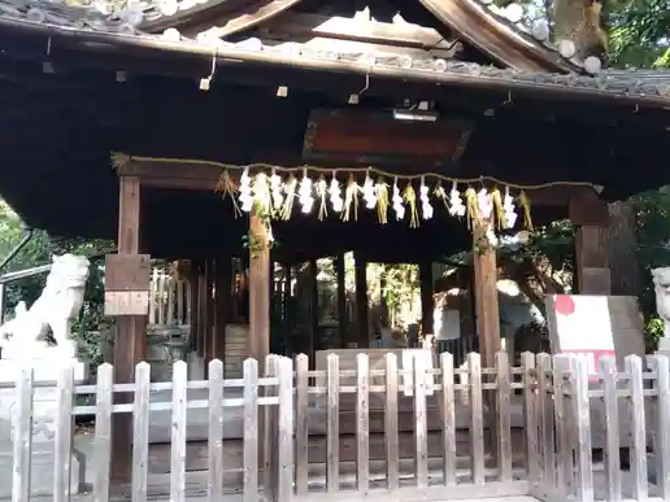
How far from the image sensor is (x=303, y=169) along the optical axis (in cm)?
622

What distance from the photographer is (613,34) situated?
12156mm

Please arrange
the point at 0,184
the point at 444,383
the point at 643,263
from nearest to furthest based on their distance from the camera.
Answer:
1. the point at 444,383
2. the point at 0,184
3. the point at 643,263

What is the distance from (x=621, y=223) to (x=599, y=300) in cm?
525

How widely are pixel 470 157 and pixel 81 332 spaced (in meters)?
10.2

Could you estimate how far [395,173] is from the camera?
6480 millimetres

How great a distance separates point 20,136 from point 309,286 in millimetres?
7210

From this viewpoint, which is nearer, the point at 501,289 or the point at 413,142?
the point at 413,142

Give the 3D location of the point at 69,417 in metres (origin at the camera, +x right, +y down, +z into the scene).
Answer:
(-1.57, 0.98, 4.02)

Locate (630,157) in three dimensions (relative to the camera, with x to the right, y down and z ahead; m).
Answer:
(3.00, -0.95, 6.71)

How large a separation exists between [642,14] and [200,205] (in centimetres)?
787

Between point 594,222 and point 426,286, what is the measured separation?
519 centimetres

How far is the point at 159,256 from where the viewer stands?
12.4 m

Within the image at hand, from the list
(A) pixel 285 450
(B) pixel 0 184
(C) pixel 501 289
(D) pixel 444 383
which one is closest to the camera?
(A) pixel 285 450

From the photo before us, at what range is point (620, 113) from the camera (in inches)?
216

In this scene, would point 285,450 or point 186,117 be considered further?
point 186,117

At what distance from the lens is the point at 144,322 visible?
5901 millimetres

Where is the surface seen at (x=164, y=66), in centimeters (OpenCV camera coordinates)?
(-117, -126, 457)

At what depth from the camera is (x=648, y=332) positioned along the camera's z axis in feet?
44.2

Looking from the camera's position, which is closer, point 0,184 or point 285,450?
point 285,450

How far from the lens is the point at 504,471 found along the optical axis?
220 inches

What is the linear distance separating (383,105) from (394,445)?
2.80m

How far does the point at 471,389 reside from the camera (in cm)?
537
